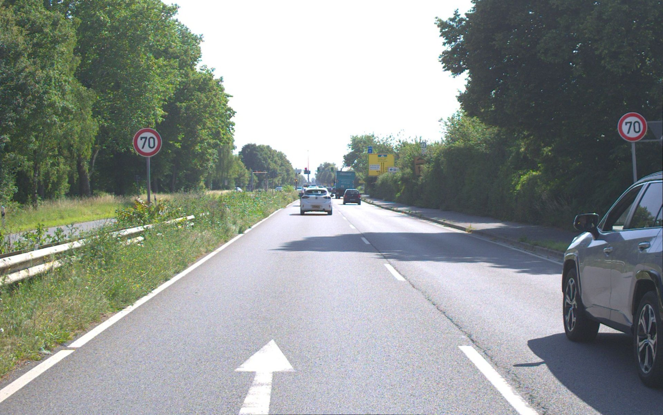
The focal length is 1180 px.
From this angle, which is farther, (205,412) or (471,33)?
(471,33)

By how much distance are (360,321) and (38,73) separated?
45439mm

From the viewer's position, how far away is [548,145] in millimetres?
44045

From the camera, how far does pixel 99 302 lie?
1285cm

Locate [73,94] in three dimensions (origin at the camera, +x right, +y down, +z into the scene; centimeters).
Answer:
(-1339, -564, 6184)

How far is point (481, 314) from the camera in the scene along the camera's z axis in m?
14.4

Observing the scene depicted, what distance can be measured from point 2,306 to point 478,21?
99.7 feet

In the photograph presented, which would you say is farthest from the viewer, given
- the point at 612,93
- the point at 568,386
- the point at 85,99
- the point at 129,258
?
the point at 85,99

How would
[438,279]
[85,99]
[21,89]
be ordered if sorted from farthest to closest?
1. [85,99]
2. [21,89]
3. [438,279]

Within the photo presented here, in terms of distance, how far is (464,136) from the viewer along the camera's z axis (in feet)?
218

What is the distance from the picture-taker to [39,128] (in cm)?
6041

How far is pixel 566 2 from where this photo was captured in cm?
3391

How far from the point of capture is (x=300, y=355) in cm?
1084

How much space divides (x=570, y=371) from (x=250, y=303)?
251 inches

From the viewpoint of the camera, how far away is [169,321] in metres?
13.5

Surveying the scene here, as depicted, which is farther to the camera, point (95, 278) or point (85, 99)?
point (85, 99)

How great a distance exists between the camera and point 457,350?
36.4 ft

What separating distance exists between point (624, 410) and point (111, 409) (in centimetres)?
359

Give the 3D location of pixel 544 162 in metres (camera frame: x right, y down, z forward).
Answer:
(9.28, -1.77, 51.01)

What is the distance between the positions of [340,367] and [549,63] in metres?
31.0

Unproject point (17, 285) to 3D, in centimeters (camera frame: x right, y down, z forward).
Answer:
(-315, 83, 1197)

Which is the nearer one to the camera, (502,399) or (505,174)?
(502,399)

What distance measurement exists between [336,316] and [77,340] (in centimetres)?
355
